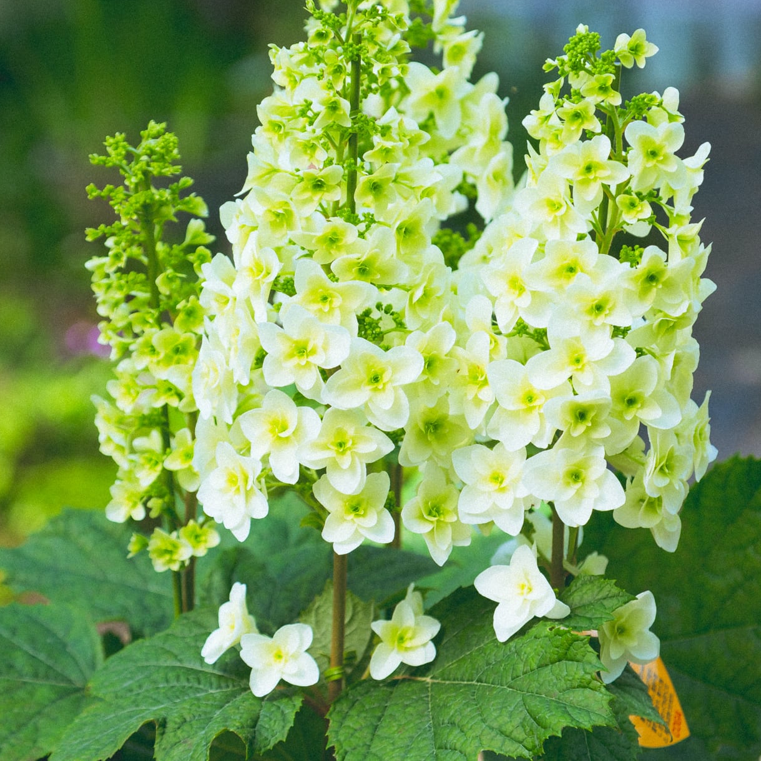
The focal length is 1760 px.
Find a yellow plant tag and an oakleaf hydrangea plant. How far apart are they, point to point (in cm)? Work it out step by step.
Yellow plant tag: at (662, 706), depth ≈ 79.0 cm
Oakleaf hydrangea plant: at (412, 319), depth ≈ 71.9 cm
Difference across the image ≈ 20.8 cm
Depth difference = 79.0 - 71.9 = 7.1 cm
Total distance = √(difference across the image² + depth difference²) = √(20.8² + 7.1²) = 22.0 cm
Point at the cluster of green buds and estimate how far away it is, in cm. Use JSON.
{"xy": [150, 344], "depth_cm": 77.1}
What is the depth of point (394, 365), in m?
0.694
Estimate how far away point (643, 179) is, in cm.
71.3
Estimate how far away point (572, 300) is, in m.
0.694
